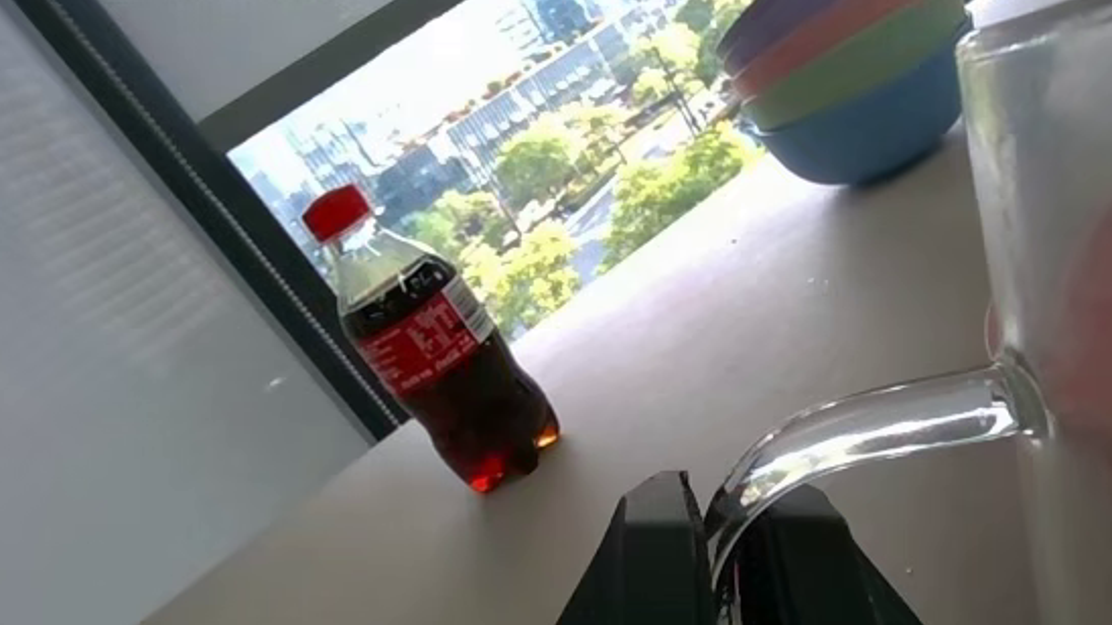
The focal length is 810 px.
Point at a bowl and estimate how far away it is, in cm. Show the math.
Location: (904, 39)
Endpoints: (757, 124), (962, 5)
Size in pixels = √((962 - 757)² + (124 - 5)²) = 237 px
Physical size ≈ 11.7 cm
Depth = focal length · physical size / size in pixels = 810 · 11.7 / 237 = 40.0 cm
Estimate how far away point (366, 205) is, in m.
0.37
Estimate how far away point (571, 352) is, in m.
0.52
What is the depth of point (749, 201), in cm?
58.5
